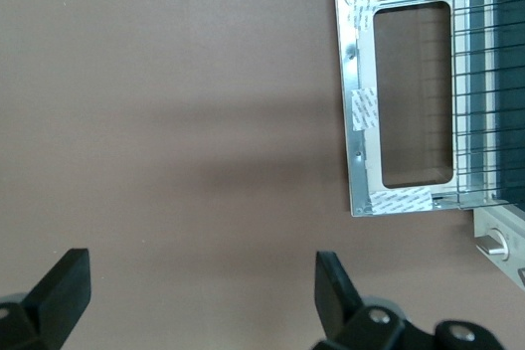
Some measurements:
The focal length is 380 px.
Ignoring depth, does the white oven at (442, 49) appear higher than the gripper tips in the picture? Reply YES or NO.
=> YES.
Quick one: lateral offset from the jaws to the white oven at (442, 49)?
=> Roughly 27.1cm to the right for the white oven at (442, 49).
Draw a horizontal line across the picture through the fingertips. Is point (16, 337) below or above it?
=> Point (16, 337) appears below the fingertips in the picture.
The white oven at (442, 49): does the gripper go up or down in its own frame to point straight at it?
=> In the gripper's frame, the vertical direction toward the white oven at (442, 49) is up.
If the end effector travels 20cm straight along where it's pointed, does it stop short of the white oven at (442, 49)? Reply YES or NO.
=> YES.
